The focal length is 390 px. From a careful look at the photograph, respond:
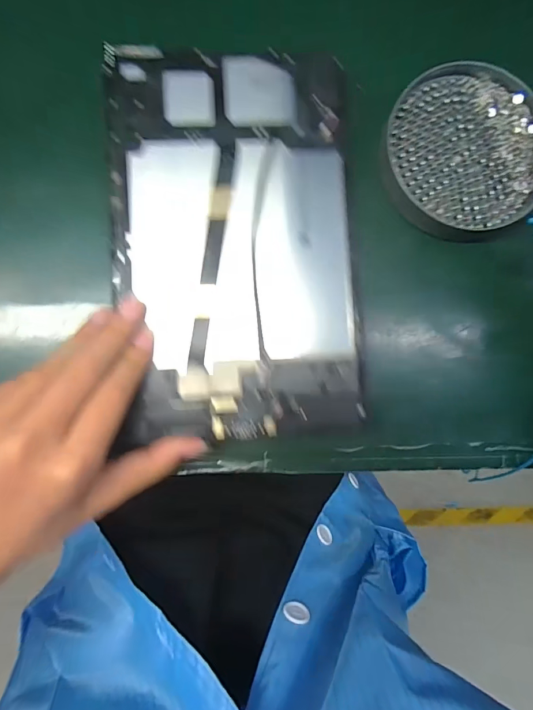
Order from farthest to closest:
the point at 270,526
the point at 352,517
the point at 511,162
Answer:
the point at 352,517 → the point at 270,526 → the point at 511,162

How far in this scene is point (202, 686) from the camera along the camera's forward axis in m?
0.23

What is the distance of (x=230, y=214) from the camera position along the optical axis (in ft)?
0.80

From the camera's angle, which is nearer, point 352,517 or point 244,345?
point 244,345

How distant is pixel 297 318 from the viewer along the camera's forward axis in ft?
0.80

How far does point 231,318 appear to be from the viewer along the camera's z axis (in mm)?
241

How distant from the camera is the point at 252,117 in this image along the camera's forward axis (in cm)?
24.6

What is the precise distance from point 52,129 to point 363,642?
0.40 meters

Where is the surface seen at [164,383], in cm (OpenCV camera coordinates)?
(-6.2, 1.7, 23.5)

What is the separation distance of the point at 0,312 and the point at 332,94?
0.842ft

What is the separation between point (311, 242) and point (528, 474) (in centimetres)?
110.0

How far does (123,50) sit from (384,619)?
0.42 m

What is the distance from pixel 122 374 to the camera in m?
0.21

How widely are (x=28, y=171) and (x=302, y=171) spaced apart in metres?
0.18

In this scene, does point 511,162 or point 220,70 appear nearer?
point 220,70

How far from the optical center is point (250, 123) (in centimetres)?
24.6

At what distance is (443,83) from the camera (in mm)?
272

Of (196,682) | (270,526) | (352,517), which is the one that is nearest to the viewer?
(196,682)

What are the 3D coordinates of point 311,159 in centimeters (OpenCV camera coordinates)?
(2.8, -12.4, 24.8)

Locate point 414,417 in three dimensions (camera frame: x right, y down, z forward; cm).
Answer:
(10.3, 4.4, 27.3)

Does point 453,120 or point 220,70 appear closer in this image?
point 220,70

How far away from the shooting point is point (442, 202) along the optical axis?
0.877ft

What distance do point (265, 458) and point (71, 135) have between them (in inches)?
10.32
